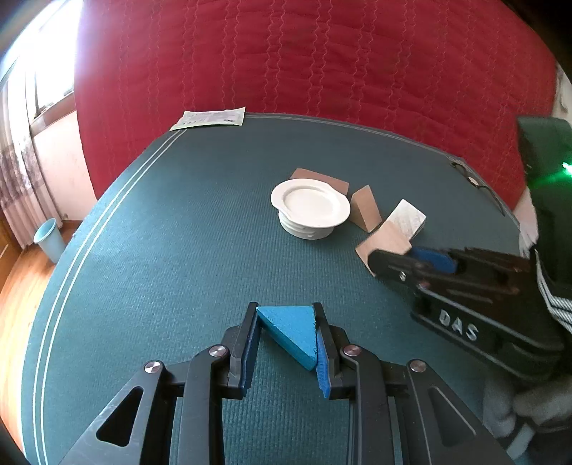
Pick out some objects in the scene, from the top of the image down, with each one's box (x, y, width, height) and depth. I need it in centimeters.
1. wooden block: [290, 168, 59, 27], 21.4 cm
2. white plastic lid: [271, 178, 79, 50], 18.1 cm
3. wooden block: [349, 185, 33, 48], 19.0 cm
4. wooden block: [386, 199, 40, 41], 18.2 cm

